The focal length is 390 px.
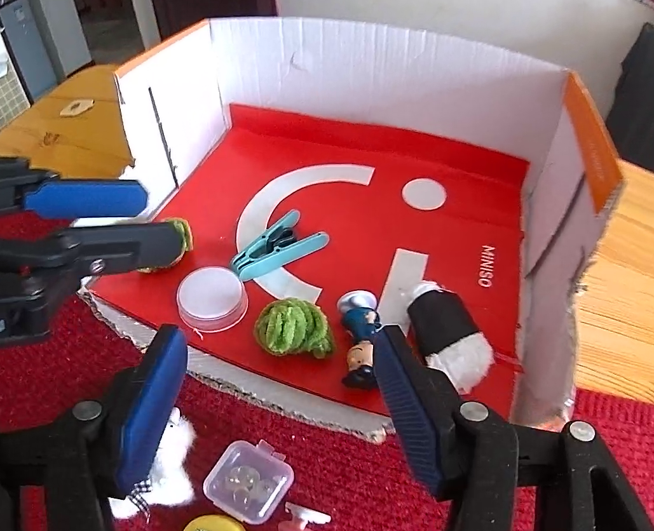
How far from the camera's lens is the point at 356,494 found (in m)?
0.16

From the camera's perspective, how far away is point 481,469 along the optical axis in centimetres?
6.2

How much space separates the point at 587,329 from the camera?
0.22 meters

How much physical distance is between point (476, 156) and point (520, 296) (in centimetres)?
11.5

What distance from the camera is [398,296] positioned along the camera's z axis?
8.92 inches

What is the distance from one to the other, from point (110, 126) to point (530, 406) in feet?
1.49

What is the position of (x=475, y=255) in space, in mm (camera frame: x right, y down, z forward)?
(98, -5, 245)

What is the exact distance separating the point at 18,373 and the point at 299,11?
1455 mm

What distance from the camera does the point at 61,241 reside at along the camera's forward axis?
0.11m

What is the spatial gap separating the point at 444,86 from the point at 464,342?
17.7 cm

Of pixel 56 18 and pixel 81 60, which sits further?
pixel 81 60

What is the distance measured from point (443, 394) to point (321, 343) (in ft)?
0.35

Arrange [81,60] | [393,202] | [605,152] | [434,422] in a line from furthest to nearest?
[81,60]
[393,202]
[605,152]
[434,422]

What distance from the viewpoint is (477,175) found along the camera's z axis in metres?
0.29

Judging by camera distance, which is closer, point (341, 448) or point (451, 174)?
point (341, 448)

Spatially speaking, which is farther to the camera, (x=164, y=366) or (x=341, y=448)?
(x=341, y=448)

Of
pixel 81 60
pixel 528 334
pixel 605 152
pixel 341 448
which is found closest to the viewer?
pixel 605 152

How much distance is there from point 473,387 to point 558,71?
0.662ft

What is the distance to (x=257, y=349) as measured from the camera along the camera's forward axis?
20.3 cm

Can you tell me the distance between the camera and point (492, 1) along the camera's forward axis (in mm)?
943

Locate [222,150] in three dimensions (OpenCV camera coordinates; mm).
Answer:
(-89, -98, 317)

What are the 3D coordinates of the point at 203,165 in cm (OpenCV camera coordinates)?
(-10.2, -8.3, 30.6)

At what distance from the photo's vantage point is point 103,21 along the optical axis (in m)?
3.17
